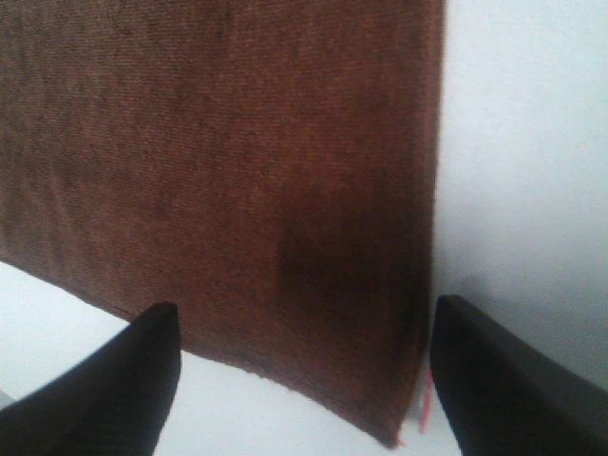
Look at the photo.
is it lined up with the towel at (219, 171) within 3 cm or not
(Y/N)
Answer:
N
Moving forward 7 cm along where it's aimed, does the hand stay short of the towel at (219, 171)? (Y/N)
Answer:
N
